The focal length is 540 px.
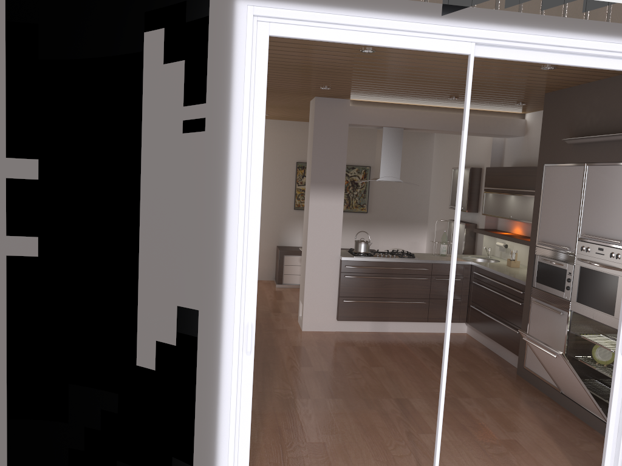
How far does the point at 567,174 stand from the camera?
4.63 meters

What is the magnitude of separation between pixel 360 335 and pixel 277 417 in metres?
2.40

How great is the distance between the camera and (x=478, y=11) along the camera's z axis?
2.69 m

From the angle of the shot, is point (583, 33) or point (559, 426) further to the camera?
point (559, 426)

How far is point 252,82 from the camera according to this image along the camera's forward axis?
259 cm

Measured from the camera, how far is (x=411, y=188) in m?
9.36

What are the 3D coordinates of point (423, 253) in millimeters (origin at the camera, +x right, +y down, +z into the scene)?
(1441, 268, 6889)

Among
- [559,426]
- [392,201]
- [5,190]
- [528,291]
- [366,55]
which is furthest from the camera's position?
[392,201]

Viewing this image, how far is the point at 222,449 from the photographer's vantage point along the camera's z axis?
2.75 meters

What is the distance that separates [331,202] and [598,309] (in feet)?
9.82

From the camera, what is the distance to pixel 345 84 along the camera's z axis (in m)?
5.10

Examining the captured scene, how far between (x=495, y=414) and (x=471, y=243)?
10.8 ft

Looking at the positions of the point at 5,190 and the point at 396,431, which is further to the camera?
the point at 396,431

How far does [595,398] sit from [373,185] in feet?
17.8

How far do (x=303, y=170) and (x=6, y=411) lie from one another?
6.87m

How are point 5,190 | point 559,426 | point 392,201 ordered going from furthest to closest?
point 392,201 > point 559,426 > point 5,190

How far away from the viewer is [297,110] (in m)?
7.46

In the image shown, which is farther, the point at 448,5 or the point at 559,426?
the point at 559,426

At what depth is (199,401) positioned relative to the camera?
107 inches

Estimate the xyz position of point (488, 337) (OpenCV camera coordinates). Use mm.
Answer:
(1965, 1152, 5958)

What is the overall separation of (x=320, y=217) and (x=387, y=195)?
3.38m

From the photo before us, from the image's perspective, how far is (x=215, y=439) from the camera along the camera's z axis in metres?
2.74

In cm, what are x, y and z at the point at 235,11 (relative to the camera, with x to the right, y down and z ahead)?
(-35, -104, 252)
